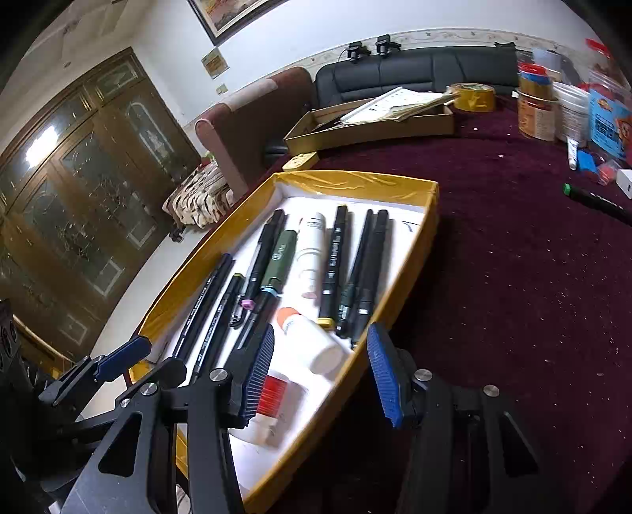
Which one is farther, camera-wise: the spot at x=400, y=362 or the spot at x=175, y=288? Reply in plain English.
The farther one is the spot at x=175, y=288.
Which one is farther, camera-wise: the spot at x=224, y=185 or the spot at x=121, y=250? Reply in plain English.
The farther one is the spot at x=121, y=250.
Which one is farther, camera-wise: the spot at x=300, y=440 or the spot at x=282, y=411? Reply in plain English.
The farther one is the spot at x=282, y=411.
